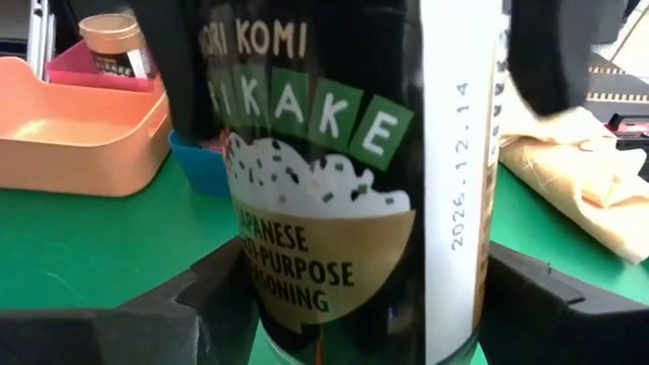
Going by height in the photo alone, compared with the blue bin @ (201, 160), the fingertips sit lower.
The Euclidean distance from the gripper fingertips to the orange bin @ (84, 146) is 0.27 meters.
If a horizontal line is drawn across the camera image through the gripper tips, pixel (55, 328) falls below it.
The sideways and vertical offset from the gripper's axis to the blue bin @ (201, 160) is 0.13 meters left and 0.03 meters down.
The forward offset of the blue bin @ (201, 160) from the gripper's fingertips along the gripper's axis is 0.21 meters.
